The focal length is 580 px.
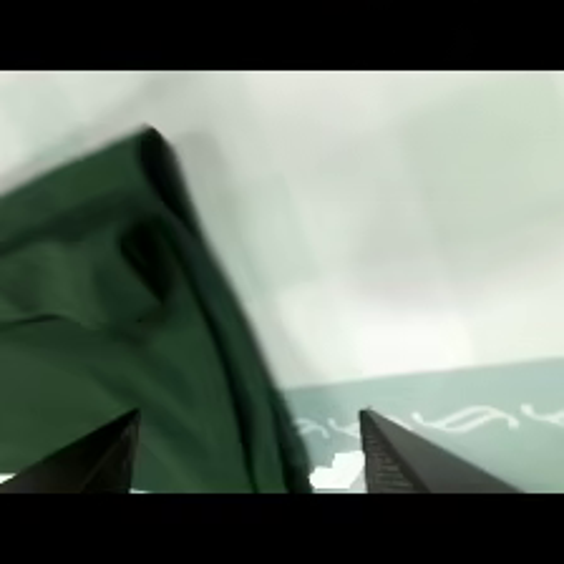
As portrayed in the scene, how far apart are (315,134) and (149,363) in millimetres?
145

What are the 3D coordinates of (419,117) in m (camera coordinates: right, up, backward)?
(0.050, 0.056, -0.166)

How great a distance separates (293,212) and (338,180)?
0.073 ft

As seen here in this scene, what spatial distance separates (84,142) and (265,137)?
0.092 meters

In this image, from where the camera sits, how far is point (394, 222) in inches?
7.29

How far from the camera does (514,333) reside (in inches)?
7.02

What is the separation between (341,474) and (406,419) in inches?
1.95

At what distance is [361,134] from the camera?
0.178 m

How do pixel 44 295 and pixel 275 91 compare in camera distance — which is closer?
pixel 275 91

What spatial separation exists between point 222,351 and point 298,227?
0.073 meters

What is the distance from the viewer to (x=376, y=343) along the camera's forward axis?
209 mm

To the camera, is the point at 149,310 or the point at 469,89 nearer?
the point at 469,89

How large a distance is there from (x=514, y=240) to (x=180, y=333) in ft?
0.479

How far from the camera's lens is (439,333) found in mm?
193

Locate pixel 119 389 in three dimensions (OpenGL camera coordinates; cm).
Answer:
(-6.6, -4.0, -30.3)

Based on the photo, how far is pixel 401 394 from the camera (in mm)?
213

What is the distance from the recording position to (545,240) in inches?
6.35

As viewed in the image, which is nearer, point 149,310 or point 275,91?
point 275,91

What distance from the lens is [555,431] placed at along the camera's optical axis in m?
0.185

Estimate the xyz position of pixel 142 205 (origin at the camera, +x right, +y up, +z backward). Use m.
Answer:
(-0.042, 0.044, -0.234)

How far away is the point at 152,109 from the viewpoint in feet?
0.721
